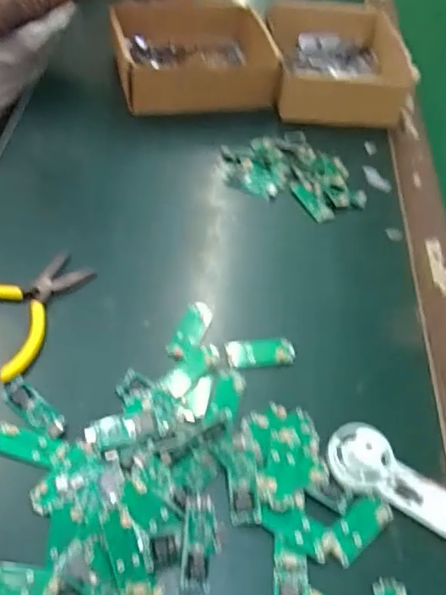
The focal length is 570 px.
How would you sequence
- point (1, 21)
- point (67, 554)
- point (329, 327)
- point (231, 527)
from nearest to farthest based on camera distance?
1. point (67, 554)
2. point (231, 527)
3. point (329, 327)
4. point (1, 21)

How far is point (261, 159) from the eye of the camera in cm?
58.3

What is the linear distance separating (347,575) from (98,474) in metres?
0.16

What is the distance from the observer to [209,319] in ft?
1.47

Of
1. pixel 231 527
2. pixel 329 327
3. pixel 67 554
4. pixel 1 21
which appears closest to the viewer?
pixel 67 554

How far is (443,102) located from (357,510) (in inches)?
46.39

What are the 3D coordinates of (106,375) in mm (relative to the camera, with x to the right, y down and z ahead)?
(-94, 64, 450)

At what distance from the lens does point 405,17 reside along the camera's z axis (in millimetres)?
1188

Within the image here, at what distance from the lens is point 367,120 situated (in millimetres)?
631

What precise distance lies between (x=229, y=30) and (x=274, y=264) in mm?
342

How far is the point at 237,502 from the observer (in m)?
0.35

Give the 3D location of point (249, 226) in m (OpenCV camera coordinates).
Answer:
(0.023, -0.063, 0.526)

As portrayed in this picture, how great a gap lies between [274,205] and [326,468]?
0.27 m

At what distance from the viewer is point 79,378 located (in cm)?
44.9

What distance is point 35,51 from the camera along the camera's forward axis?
0.73 meters

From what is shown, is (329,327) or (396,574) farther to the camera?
(329,327)

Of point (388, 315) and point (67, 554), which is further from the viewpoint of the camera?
point (388, 315)

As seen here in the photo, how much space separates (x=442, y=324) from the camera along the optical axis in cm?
47.5

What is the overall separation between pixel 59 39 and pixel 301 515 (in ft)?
2.13

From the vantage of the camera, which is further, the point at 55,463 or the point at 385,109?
the point at 385,109

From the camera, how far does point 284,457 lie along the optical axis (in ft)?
1.22

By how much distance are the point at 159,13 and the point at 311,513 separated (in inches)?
22.97

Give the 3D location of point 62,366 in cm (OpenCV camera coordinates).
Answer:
(-12.9, 5.6, 44.9)
